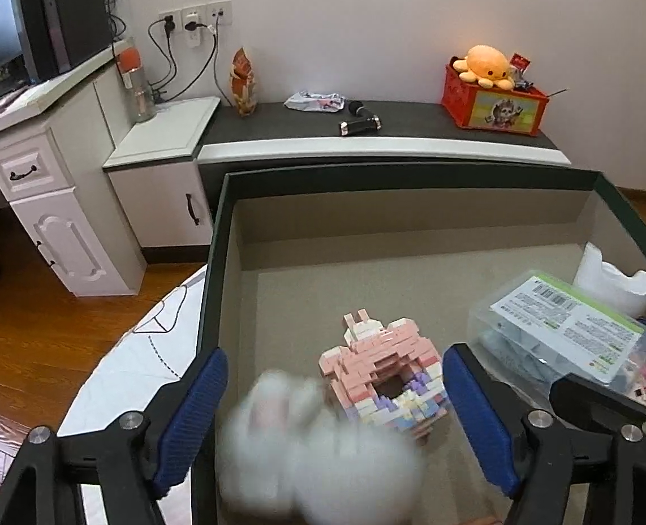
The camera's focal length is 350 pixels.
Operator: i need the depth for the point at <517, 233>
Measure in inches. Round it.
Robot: 9 inches from the camera.
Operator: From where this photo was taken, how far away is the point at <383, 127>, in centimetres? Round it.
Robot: Estimated at 99 centimetres.
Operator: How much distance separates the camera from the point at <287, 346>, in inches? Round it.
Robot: The point at <287, 346> sits about 7 inches away.
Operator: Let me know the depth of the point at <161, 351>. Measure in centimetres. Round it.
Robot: About 18 centimetres from the camera.
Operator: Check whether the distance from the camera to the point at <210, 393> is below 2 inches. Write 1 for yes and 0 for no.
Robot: 0
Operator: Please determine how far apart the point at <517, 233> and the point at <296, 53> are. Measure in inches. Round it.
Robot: roughly 42 inches
